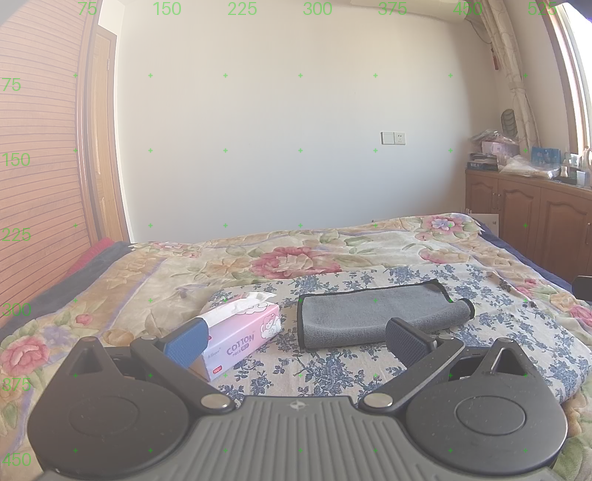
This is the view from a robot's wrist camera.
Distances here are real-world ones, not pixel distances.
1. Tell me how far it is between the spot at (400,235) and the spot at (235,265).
58.6cm
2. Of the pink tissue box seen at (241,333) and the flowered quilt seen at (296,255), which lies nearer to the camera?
the pink tissue box
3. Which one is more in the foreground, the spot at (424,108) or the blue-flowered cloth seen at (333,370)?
the blue-flowered cloth seen at (333,370)
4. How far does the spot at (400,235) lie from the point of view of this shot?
95.7cm
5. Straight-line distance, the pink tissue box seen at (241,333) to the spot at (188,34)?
205.6cm
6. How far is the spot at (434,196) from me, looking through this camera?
178.7cm
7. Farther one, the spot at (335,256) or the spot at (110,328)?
the spot at (335,256)
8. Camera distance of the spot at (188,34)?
135.0cm
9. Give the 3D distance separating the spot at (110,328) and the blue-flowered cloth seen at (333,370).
48.1cm
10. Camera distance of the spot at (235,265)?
84.6cm
